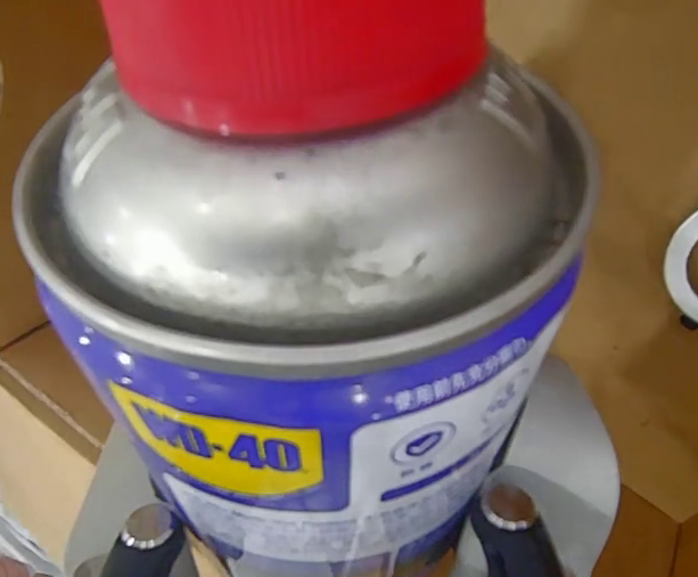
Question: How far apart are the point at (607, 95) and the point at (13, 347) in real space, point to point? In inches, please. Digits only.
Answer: 9.5

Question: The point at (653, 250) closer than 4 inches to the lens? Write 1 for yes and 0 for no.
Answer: 0

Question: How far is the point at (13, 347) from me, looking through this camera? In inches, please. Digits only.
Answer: 8.4

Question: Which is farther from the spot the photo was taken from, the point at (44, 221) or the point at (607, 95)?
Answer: point at (607, 95)

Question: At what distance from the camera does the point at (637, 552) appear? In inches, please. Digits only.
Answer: 8.7

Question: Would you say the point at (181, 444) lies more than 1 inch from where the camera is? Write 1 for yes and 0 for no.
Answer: 1

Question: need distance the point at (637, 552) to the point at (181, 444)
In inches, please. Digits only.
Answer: 9.4

